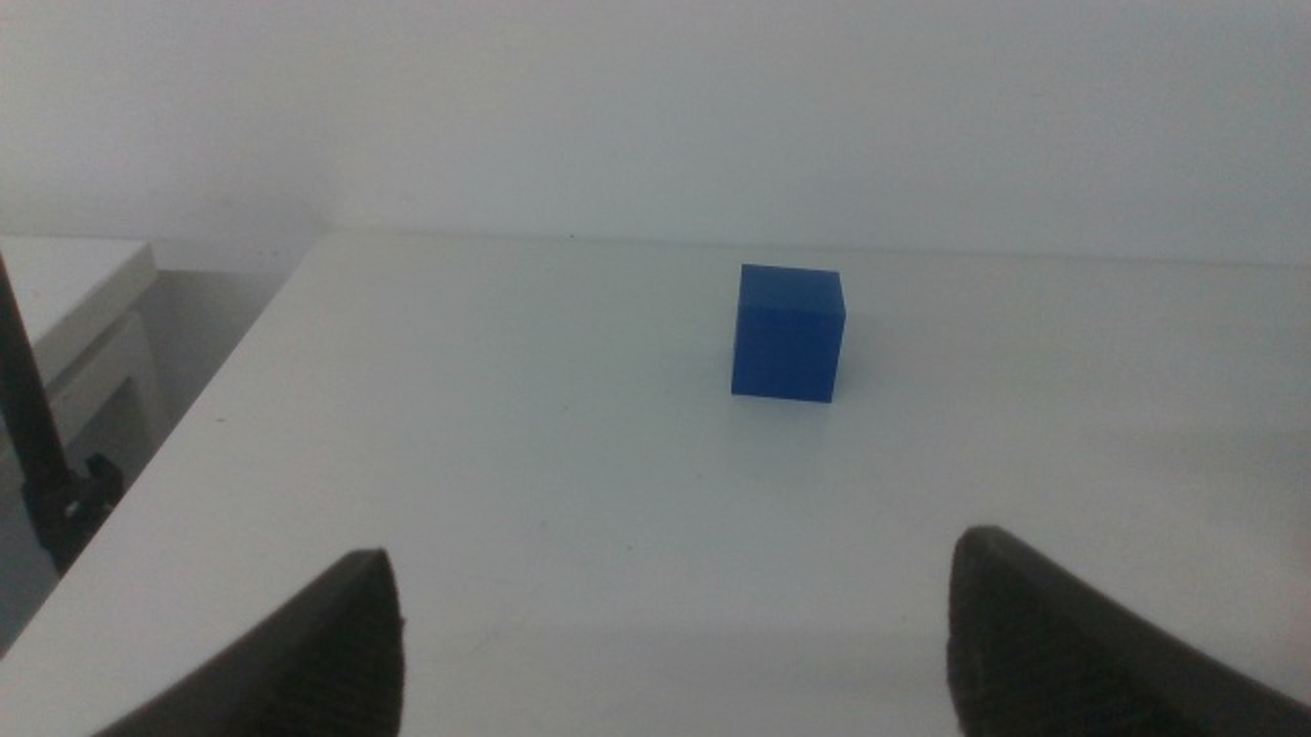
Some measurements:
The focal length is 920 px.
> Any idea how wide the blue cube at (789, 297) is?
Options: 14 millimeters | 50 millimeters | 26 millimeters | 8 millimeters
50 millimeters
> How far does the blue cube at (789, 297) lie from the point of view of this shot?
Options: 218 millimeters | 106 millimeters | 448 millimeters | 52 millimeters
448 millimeters
